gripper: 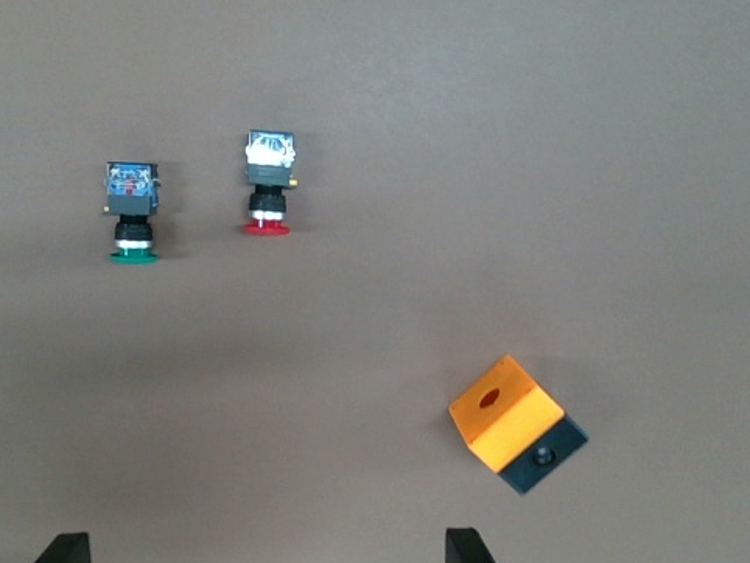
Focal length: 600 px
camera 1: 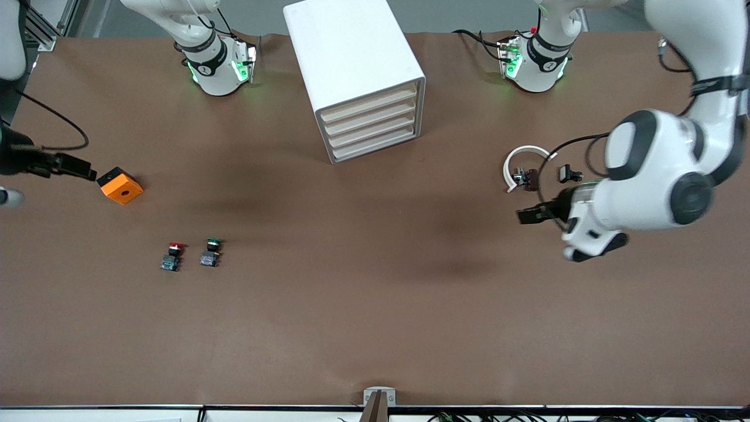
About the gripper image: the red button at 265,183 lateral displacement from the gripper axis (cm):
left 1.9
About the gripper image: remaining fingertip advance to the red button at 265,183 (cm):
30.9
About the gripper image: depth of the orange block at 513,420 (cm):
45.8
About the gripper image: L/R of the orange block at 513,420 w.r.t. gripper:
right
